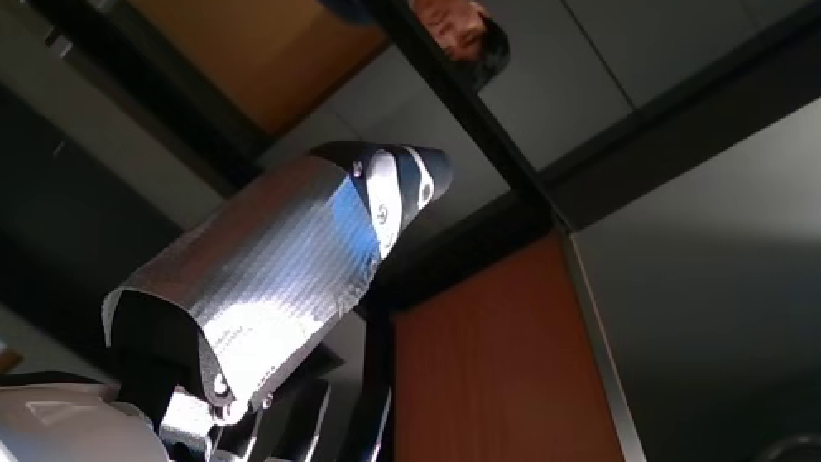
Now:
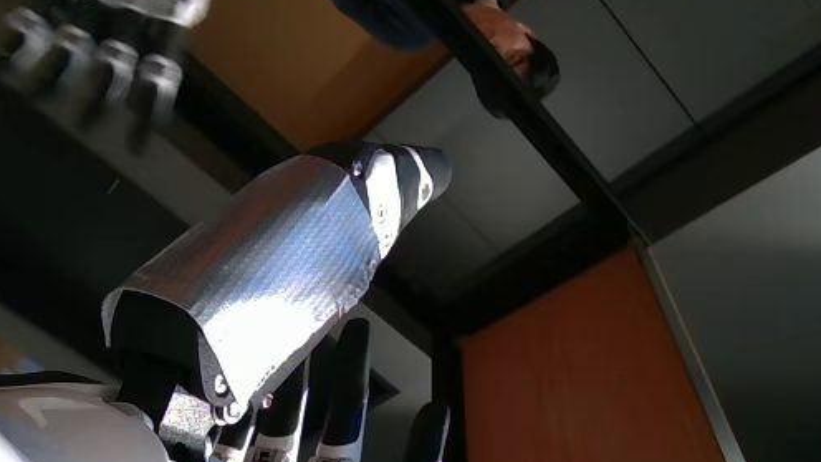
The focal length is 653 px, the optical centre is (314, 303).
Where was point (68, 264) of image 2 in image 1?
[10, 226]
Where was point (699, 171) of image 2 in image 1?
[635, 157]
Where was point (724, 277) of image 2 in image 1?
[652, 260]
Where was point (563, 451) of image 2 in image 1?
[482, 425]
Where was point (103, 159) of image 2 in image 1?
[47, 120]
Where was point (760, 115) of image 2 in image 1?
[693, 106]
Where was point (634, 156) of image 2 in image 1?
[576, 140]
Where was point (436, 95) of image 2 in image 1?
[387, 70]
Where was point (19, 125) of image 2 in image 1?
out of view
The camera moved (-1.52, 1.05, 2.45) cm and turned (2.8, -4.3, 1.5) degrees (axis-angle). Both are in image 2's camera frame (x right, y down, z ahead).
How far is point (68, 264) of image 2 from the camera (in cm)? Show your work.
In image 1: (10, 226)
Lens distortion: small
Without the rotation = (10, 226) rotated by (-2.8, 4.3, -1.5) degrees = (67, 267)
Disparity in y = 267 - 264 = 3 px, too small to triangulate
Estimated depth ≈ 272.6 cm
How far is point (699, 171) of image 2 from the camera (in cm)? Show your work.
In image 1: (635, 157)
Lens distortion: small
Without the rotation = (635, 157) rotated by (-2.8, 4.3, -1.5) degrees = (691, 176)
Disparity in x = 691 - 699 = -8 px, too small to triangulate
Estimated depth ≈ 205.5 cm
